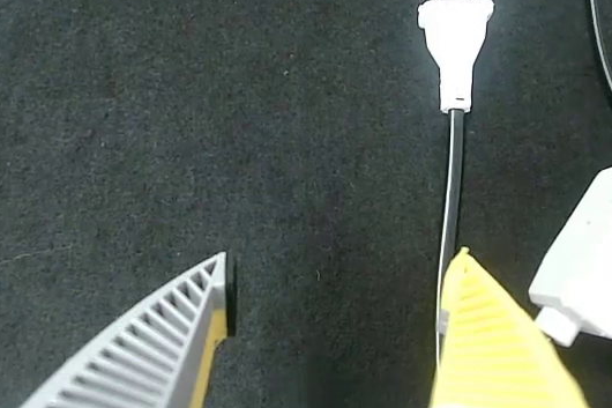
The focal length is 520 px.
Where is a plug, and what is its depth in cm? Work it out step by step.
Position in the image: (453, 23)
Endpoints: (426, 32), (482, 45)
Span in pixels = √((482 − 426)² + (45 − 32)²) = 57 px
True span ≈ 1.9 cm
Distance = focal length × true span ÷ span in pixels = 520 × 1.9 ÷ 57 = 17.3 cm
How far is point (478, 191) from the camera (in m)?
0.173
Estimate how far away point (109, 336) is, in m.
0.095
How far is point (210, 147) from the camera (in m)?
0.183
